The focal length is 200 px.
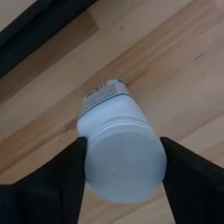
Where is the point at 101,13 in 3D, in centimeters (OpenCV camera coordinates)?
(-0.8, -7.0, 14.4)

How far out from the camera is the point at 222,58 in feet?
0.517

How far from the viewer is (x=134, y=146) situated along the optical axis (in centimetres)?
8.7

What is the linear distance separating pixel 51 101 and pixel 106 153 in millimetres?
95

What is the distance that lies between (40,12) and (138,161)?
11.0 centimetres

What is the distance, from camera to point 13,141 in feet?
0.581

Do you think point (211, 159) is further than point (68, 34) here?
Yes

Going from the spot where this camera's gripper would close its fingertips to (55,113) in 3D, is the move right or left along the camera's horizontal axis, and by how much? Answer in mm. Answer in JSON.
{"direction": "left", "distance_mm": 55}

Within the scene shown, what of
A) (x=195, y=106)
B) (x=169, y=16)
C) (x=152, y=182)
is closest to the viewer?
(x=152, y=182)

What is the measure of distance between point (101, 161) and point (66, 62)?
0.095 meters

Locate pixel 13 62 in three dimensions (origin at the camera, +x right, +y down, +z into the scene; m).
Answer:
(-0.070, -0.036, 0.141)

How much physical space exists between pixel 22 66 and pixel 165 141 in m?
0.121

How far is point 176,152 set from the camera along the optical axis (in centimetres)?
8.7

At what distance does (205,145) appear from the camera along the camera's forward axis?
0.601ft

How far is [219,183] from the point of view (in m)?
0.062

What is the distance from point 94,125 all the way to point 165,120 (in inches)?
3.51

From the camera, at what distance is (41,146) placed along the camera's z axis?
7.07 inches

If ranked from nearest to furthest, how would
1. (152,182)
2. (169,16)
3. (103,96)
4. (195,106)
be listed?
1. (152,182)
2. (103,96)
3. (169,16)
4. (195,106)

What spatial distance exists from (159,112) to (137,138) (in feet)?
0.297

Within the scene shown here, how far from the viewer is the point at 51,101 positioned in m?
0.165

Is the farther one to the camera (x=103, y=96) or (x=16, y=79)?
(x=16, y=79)

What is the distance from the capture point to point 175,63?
0.158 metres

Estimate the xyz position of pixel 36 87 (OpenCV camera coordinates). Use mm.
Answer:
(-61, -19, 161)

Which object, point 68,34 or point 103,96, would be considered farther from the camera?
point 68,34

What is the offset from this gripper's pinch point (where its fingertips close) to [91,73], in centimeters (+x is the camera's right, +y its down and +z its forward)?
(-2.3, -5.0, 4.9)

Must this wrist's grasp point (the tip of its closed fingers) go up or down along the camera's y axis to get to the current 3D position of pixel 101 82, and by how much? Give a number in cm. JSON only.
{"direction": "up", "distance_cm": 4.4}

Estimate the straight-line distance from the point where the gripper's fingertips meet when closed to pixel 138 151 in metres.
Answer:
0.023
